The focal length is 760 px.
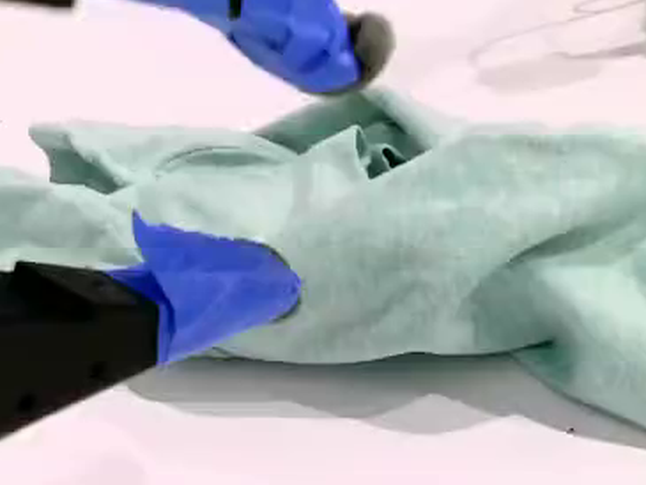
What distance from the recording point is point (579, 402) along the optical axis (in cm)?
15.0

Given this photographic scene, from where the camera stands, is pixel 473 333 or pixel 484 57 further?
pixel 484 57

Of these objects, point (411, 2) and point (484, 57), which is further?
point (411, 2)

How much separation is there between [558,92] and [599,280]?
7.98 inches

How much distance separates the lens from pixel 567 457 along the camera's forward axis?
0.138m

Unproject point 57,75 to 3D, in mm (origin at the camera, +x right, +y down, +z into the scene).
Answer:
(-168, -116, 512)

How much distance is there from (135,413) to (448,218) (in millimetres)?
87

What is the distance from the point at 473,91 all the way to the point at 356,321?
223 millimetres

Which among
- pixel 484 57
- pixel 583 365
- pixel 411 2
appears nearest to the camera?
pixel 583 365

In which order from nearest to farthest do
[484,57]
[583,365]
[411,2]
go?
[583,365] → [484,57] → [411,2]

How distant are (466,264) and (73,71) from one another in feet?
1.421

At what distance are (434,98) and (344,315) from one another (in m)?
0.219

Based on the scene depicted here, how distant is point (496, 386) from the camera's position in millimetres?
159

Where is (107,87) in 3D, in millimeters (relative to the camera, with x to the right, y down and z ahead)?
(-125, -98, 464)

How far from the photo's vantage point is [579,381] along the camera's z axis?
146 mm

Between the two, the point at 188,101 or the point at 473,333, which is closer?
the point at 473,333

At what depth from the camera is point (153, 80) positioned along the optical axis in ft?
1.522

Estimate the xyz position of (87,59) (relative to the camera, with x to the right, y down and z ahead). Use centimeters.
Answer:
(-16.0, -13.6, 54.8)

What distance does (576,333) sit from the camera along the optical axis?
0.469 feet

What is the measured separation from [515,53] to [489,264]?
27.6 cm

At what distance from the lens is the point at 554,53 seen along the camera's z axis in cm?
37.9

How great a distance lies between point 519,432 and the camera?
14.5 centimetres

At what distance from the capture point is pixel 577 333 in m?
0.142
